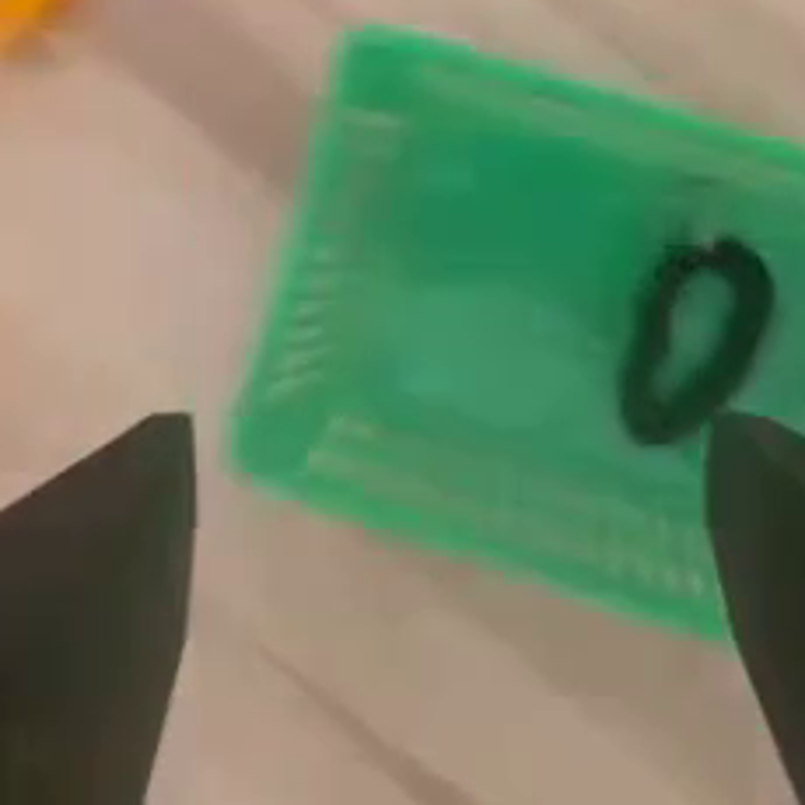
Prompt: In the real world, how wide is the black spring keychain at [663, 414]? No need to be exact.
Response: approximately 31 millimetres

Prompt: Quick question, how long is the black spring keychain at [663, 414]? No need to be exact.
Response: approximately 56 millimetres

